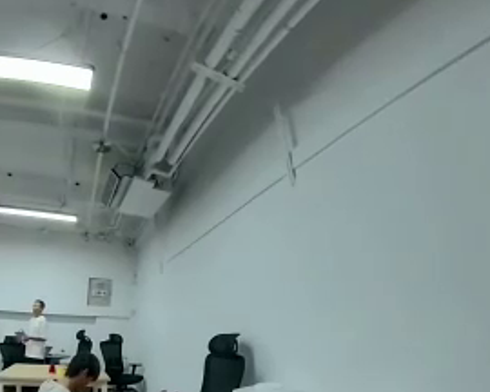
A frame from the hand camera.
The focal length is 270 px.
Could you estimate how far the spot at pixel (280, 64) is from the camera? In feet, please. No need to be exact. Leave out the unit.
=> 8
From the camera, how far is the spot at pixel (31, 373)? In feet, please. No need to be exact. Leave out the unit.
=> 6
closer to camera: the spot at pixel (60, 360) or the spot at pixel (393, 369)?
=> spot at pixel (393, 369)
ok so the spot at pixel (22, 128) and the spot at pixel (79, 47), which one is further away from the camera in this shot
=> spot at pixel (22, 128)
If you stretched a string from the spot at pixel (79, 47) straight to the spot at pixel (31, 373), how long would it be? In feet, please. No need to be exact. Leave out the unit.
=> 11
